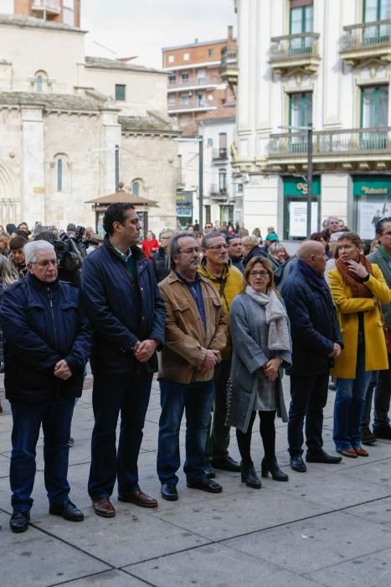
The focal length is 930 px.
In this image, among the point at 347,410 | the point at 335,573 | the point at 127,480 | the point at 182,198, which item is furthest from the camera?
the point at 182,198

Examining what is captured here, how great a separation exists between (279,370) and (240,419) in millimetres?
531

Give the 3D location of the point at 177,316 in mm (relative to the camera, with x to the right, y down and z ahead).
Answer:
(-143, 178, 7188)

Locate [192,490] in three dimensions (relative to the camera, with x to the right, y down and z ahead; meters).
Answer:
(-0.02, 1.57, 7.39)

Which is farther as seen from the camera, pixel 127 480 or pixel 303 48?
pixel 303 48

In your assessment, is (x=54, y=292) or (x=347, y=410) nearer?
(x=54, y=292)

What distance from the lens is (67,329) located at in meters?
6.46

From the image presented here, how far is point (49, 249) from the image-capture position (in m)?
6.48

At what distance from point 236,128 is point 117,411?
3135 centimetres

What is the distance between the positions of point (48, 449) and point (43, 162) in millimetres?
48479

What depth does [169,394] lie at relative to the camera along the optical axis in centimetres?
720

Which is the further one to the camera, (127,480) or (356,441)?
(356,441)

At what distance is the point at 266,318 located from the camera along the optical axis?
24.6ft

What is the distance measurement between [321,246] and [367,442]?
2.14 m

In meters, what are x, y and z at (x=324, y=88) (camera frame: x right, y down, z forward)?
(4.81, -7.63, 34.62)

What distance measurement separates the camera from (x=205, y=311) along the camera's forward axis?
736 cm

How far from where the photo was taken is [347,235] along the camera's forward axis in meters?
8.50

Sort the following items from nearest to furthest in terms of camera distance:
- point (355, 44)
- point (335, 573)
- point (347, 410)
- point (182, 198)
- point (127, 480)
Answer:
1. point (335, 573)
2. point (127, 480)
3. point (347, 410)
4. point (355, 44)
5. point (182, 198)

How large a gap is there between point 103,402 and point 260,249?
15.4 feet

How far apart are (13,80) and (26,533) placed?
53.0 metres

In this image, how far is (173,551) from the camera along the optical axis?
19.6ft

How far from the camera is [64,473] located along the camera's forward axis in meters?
6.63

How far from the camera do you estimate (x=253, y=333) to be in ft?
24.8
